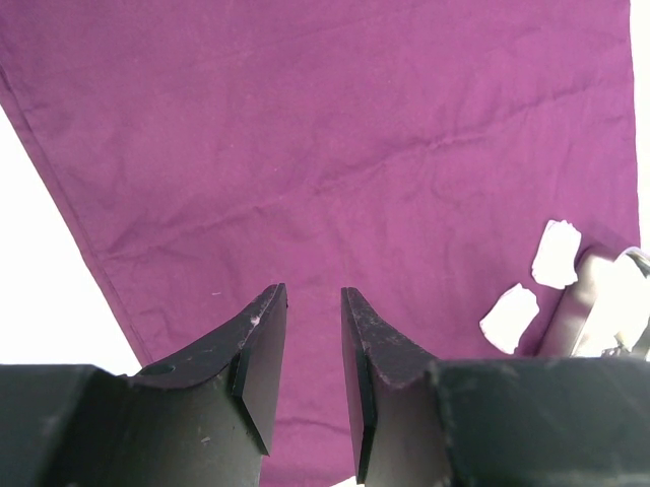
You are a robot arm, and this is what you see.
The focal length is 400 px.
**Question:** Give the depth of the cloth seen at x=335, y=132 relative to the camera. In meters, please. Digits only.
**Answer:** 0.342

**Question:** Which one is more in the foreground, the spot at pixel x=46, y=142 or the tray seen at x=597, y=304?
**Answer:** spot at pixel x=46, y=142

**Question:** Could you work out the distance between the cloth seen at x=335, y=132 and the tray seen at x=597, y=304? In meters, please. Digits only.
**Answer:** 0.363

